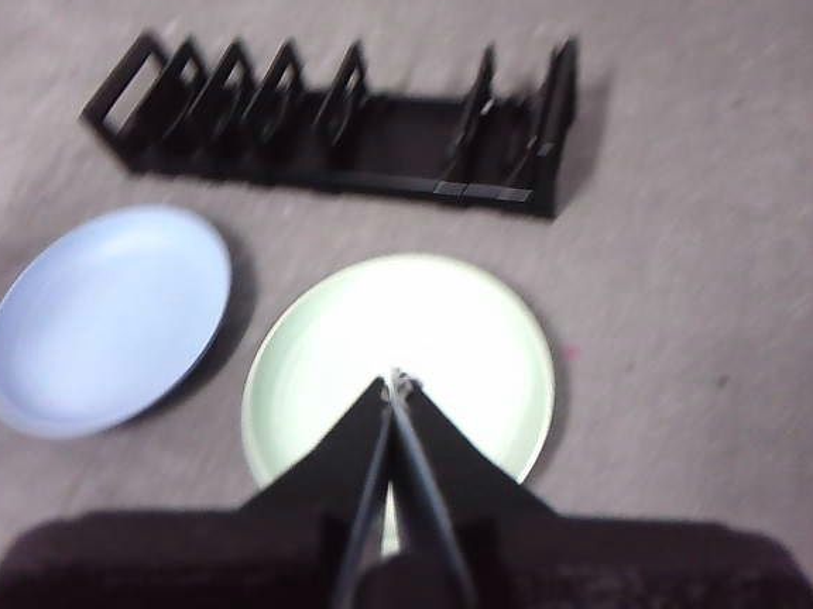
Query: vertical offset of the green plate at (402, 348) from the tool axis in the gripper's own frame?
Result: Down: 14.3 cm
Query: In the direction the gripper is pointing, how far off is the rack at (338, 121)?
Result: About 44.7 cm
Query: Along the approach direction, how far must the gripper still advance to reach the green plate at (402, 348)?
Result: About 28.2 cm
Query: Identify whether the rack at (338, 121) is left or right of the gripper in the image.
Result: Left
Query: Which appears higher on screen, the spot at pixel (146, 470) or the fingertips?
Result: The fingertips
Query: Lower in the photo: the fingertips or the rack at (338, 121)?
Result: The fingertips
